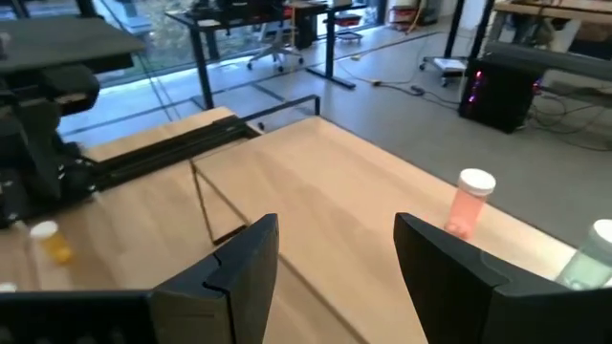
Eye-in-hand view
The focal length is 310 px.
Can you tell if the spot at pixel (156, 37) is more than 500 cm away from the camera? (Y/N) N
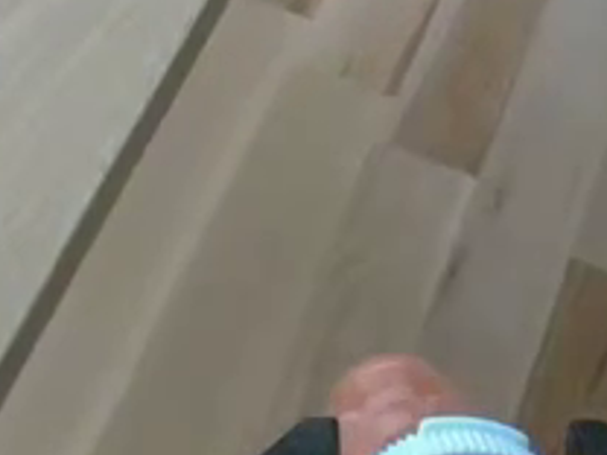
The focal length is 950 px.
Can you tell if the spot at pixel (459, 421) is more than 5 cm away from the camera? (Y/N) Y
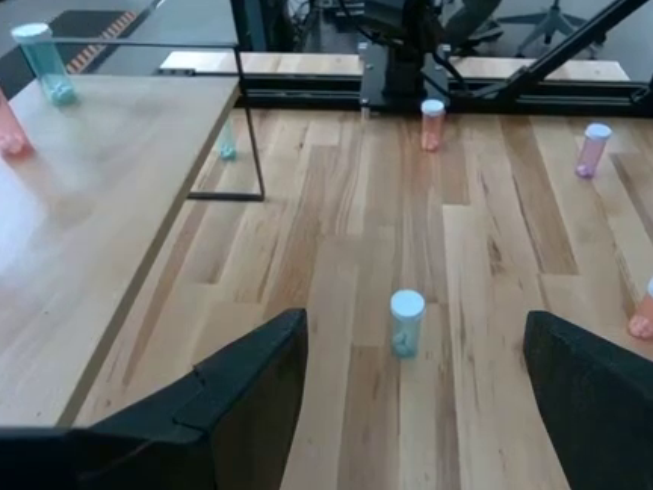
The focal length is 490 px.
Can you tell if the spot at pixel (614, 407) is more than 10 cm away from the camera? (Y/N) N
